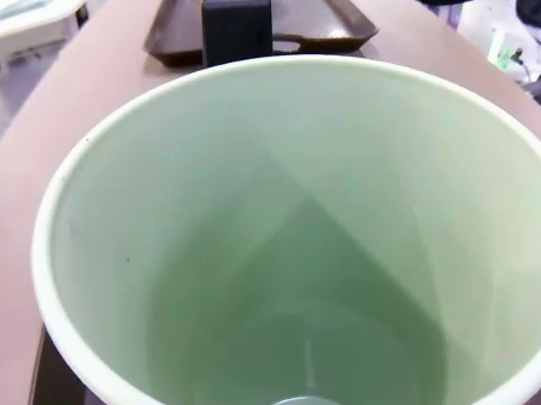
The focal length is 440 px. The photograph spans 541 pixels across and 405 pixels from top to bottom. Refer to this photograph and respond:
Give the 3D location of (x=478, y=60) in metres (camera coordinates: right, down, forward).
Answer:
(0.270, -0.189, 0.509)

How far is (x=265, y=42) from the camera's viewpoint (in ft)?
0.59

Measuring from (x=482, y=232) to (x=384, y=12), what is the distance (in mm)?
653

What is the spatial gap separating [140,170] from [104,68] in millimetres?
492

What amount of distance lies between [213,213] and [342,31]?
0.51 meters

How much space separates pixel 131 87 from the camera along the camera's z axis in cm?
47.3

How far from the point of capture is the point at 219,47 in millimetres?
177

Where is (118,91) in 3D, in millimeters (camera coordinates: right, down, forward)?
(-172, -128, 469)

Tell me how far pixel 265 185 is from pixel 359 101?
0.120ft

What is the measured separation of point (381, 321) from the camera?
14.3 centimetres

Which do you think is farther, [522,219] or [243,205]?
[243,205]

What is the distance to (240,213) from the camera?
131 millimetres

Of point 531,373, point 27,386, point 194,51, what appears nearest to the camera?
point 531,373

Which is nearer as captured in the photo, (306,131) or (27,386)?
(306,131)

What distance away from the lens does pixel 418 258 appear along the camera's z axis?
0.12m

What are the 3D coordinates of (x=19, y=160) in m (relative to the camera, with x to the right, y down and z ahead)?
(-0.244, -0.044, 0.378)

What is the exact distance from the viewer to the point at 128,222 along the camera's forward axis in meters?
0.10

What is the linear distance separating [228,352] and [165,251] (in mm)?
53

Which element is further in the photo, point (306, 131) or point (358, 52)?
point (358, 52)

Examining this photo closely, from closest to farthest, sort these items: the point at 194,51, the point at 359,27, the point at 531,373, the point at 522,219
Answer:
the point at 531,373, the point at 522,219, the point at 194,51, the point at 359,27

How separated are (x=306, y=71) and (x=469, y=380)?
0.09m

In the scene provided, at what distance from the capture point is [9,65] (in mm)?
3159

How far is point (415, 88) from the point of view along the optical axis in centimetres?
10.8
